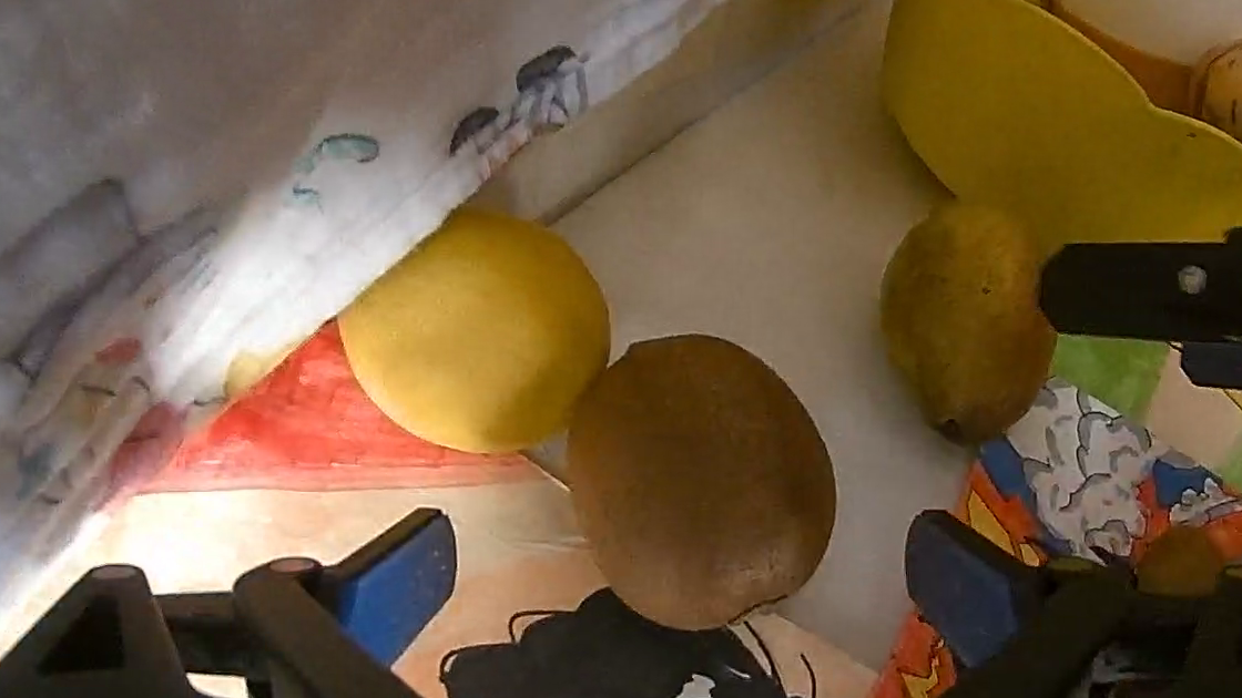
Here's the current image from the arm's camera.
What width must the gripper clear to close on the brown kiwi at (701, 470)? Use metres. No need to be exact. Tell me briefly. Best guess: 0.05 meters.
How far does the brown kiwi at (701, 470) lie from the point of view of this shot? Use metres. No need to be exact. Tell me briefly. 0.15 meters from the camera.
